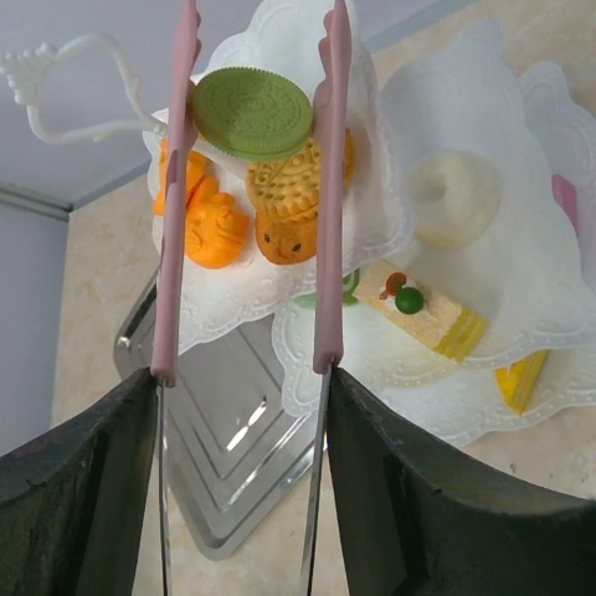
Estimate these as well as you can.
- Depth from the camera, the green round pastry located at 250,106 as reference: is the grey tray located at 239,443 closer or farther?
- Farther
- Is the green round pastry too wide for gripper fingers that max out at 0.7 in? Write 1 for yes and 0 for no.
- 1
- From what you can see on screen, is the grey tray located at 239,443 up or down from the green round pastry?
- Down
